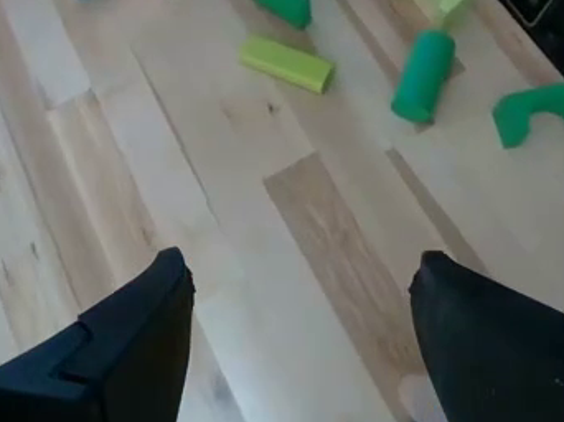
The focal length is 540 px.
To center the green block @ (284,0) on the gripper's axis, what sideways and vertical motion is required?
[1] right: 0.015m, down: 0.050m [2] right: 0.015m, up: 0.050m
2
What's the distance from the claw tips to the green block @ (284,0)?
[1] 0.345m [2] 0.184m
1
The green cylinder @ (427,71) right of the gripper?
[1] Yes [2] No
1
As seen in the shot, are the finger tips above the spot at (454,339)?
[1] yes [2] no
1
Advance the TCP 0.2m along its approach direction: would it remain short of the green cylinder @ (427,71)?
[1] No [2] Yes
2
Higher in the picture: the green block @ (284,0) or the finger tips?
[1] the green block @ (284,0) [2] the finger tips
1
